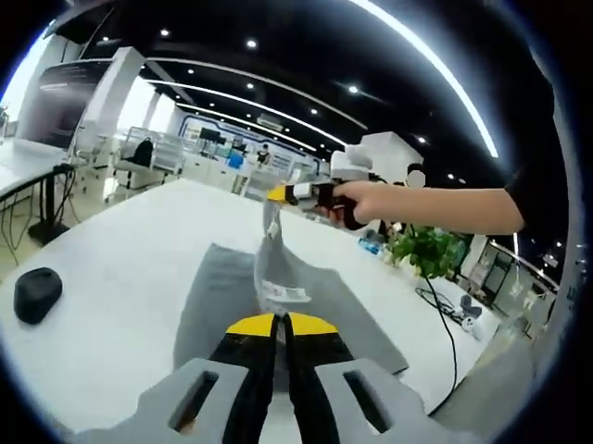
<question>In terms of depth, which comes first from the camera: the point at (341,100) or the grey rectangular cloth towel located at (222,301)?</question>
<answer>It looks like the grey rectangular cloth towel located at (222,301) is nearer.</answer>
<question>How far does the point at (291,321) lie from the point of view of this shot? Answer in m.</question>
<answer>I'd say 0.098m.</answer>
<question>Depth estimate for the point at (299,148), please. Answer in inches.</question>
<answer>It's roughly 223.2in from the lens.</answer>
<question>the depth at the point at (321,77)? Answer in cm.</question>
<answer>274.2cm.</answer>
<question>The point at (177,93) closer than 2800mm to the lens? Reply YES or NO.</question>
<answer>NO.</answer>
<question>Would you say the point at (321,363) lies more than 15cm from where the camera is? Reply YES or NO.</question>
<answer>NO.</answer>
